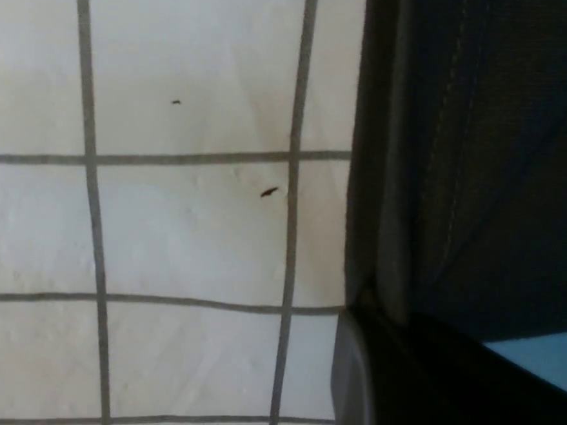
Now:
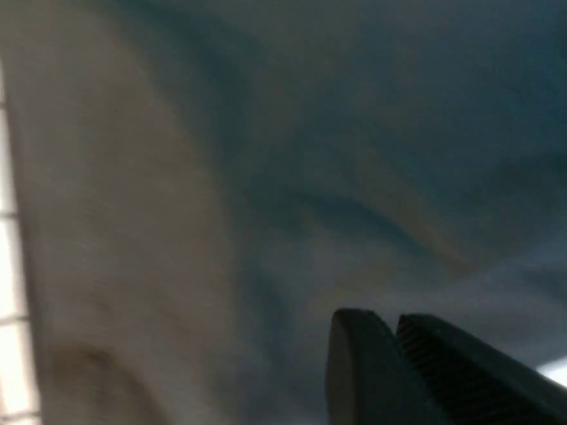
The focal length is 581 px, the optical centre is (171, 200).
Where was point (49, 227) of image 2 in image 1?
out of view
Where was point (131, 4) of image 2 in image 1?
out of view
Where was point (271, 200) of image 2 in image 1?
out of view
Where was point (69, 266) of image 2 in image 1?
out of view
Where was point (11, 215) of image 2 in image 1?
out of view
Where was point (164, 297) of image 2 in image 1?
out of view
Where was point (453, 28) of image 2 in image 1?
out of view
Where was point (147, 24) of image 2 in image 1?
out of view
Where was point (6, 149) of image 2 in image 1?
out of view
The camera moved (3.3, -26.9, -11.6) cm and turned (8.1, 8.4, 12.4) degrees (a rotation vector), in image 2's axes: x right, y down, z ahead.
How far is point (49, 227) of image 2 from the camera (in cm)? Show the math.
In image 1: out of view, so can't triangulate
Depth by eye ≈ 19.9 cm
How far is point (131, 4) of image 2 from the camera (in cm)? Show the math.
In image 1: out of view, so can't triangulate
Depth by eye ≈ 18.8 cm
